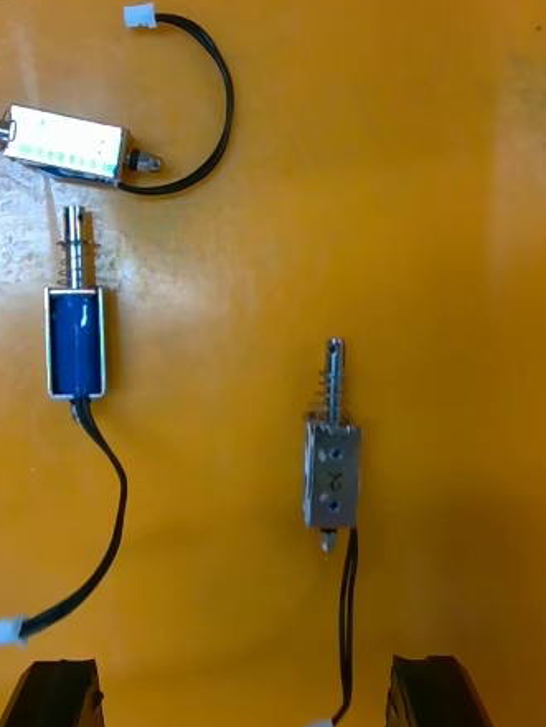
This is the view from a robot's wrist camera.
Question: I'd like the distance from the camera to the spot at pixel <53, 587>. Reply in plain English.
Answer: Close to 19.5 centimeters.

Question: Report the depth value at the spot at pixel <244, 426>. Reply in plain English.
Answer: It's roughly 19.4 centimeters from the lens.

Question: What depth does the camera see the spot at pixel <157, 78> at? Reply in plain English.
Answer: Close to 17.9 centimeters.

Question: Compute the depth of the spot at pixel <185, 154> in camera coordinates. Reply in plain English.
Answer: Close to 18.2 centimeters.

